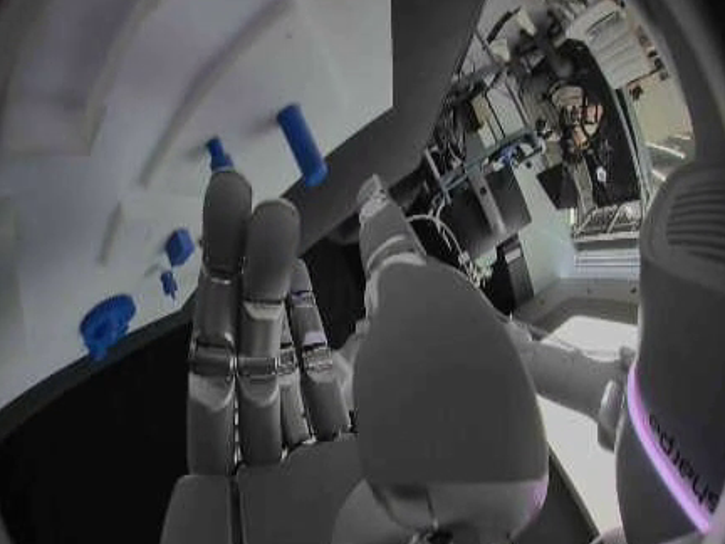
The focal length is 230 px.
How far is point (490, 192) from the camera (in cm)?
97.6
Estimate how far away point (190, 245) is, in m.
0.153
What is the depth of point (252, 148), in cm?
13.9
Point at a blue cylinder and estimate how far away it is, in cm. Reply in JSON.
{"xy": [292, 123], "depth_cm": 12.0}
